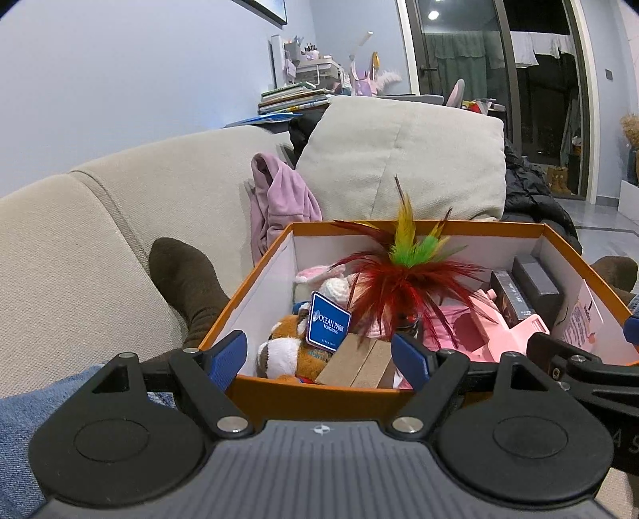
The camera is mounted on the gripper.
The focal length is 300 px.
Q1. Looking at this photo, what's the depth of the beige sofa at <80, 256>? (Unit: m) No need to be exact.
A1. 0.25 meters

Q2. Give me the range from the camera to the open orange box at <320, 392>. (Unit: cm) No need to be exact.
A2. 13 centimeters

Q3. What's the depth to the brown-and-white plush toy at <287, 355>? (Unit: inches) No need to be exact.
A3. 8 inches

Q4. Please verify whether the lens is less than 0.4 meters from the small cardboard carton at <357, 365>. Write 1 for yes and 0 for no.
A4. 1

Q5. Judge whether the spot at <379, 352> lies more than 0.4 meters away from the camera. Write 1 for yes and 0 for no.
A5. 0

